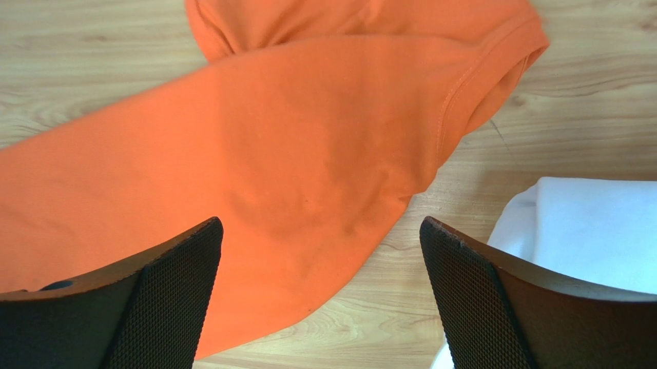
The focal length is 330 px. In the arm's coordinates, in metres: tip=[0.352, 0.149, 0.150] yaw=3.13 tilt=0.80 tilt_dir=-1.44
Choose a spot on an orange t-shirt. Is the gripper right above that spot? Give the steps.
Orange t-shirt: at (290, 141)
Spot straight below the gripper: (350, 188)
Error right in the image ≈ -0.050 m
Error up in the image ≈ 0.041 m
Image right, in the arm's axes = (cos(yaw), sin(yaw)) = (cos(3.13), sin(3.13)) = (-1.000, 0.012)
Image up, in the arm's axes = (-sin(yaw), cos(yaw)) = (-0.012, -1.000)
Move = error right · image right + error up · image up = -0.050 · (-1.000, 0.012) + 0.041 · (-0.012, -1.000) = (0.050, -0.042) m
Goal = tip + move = (0.352, 0.149) + (0.050, -0.042) = (0.402, 0.107) m
Length of the move = √(0.050² + (-0.042)²) = 0.065 m
Lined up (within 0.02 m)? 0.065 ≥ 0.02, so no
